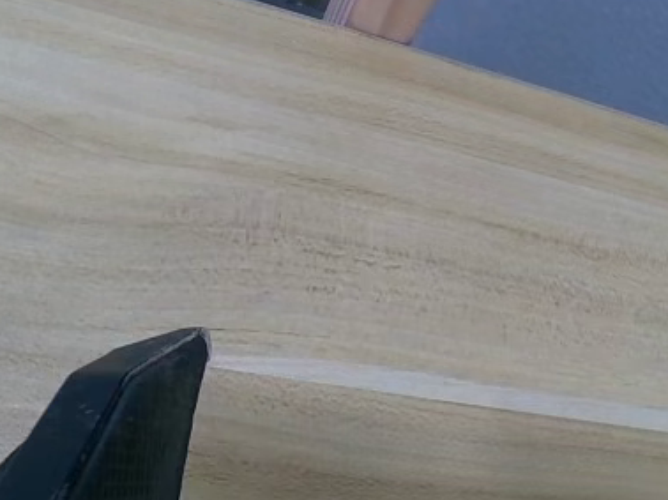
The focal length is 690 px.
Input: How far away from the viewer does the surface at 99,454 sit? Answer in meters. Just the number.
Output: 0.068
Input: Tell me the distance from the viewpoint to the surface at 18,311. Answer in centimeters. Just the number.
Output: 13.8
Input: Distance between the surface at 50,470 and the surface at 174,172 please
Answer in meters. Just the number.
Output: 0.106
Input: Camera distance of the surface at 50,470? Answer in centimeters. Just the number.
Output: 6.6
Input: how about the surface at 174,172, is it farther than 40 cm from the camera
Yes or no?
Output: no
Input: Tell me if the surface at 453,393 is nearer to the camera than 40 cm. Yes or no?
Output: yes
